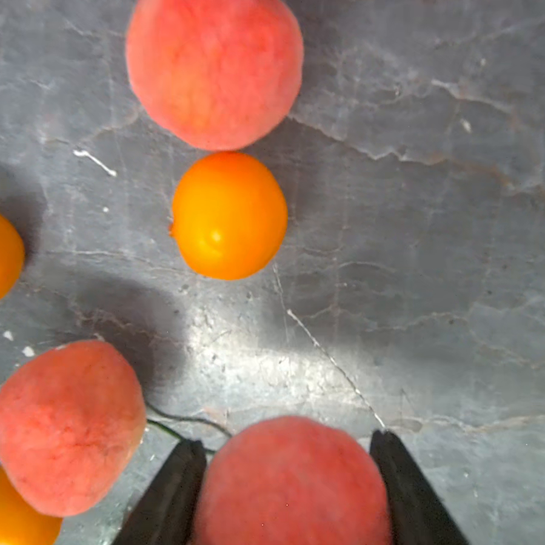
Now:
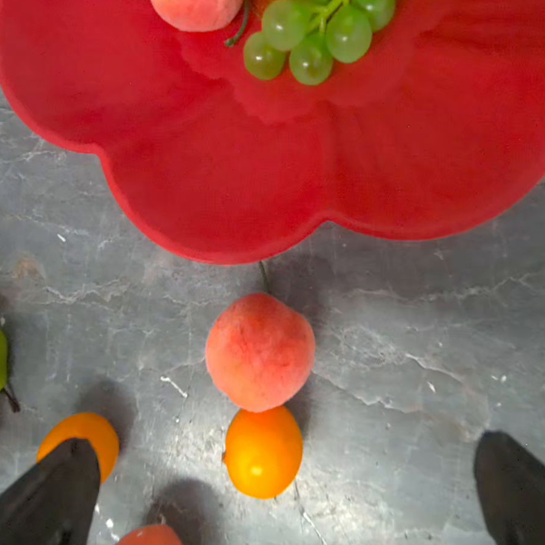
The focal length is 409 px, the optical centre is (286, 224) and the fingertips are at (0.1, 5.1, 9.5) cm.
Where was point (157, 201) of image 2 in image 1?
out of view
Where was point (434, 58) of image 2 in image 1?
out of view
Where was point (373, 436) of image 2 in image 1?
[382, 201]
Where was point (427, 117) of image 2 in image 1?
out of view
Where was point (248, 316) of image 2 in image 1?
out of view
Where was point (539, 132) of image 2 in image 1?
out of view
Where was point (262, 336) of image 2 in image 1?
out of view
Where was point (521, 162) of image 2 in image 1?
out of view
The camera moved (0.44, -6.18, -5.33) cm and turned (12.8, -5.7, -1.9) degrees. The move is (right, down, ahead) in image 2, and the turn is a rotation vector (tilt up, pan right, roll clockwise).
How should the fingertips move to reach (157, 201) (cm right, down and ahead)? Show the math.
In image 1: out of view, so can't triangulate
Depth by eye ≈ 15.0 cm
Right of the camera = (x − centre x) × depth / focal length = (157 − 286) × 15.0 / 409 = -4.7 cm
Down from the camera = (y − centre y) × depth / focal length = (201 − 224) × 15.0 / 409 = -0.8 cm
Offset = (right, down, depth) − fingertips = (-4.7, -0.8, 15.0) − (0.1, 5.1, 9.5) = (-4.8, -5.9, 5.5) cm
Between the fingers? no
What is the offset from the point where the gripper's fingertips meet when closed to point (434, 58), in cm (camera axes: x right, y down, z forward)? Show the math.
In image 1: out of view, so can't triangulate
Depth by eye ≈ 16.9 cm
Right of the camera ≈ 6.2 cm
Down from the camera ≈ -6.4 cm
Offset = (right, down, depth) − fingertips = (6.2, -6.4, 16.9) − (0.1, 5.1, 9.5) = (6.1, -11.5, 7.4) cm
Between the fingers? no
